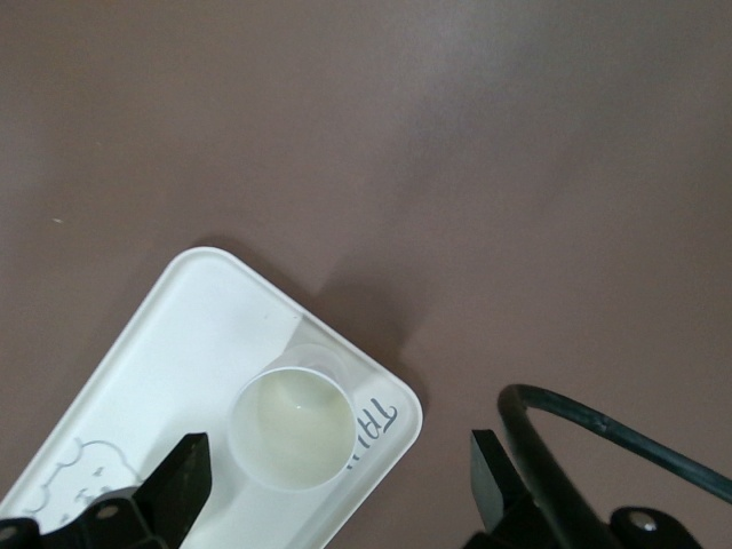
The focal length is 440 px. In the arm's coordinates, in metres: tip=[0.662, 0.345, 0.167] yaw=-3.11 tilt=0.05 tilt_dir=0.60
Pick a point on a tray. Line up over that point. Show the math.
Tray: pixel (212, 323)
Going straight down, the gripper lands at: (361, 323)
Error right in the picture ≈ -0.111 m
Error up in the picture ≈ 0.003 m
Picture right, in the arm's axes = (cos(yaw), sin(yaw)) = (cos(-3.11), sin(-3.11)) = (-1.000, -0.032)
Picture up, in the arm's axes = (-sin(yaw), cos(yaw)) = (0.032, -1.000)
Move = error right * picture right + error up * picture up = -0.111 * (-1.000, -0.032) + 0.003 * (0.032, -1.000) = (0.111, 0.001) m
Target = tip + move = (0.662, 0.345) + (0.111, 0.001) = (0.773, 0.346) m
Distance to move = sqrt(0.111^2 + 0.001^2) = 0.111 m
Lined up to begin with (within 0.02 m)? 0.111 >= 0.02, so no
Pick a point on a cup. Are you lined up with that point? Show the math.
Cup: pixel (291, 416)
Going straight down, the gripper lands at: (361, 323)
Error right in the picture ≈ -0.055 m
Error up in the picture ≈ -0.073 m
Picture right, in the arm's axes = (cos(yaw), sin(yaw)) = (cos(-3.11), sin(-3.11)) = (-1.000, -0.032)
Picture up, in the arm's axes = (-sin(yaw), cos(yaw)) = (0.032, -1.000)
Move = error right * picture right + error up * picture up = -0.055 * (-1.000, -0.032) + (-0.073) * (0.032, -1.000) = (0.053, 0.075) m
Target = tip + move = (0.662, 0.345) + (0.053, 0.075) = (0.715, 0.420) m
Distance to move = sqrt(0.053^2 + 0.075^2) = 0.092 m
Lined up (within 0.02 m)? 0.092 >= 0.02, so no
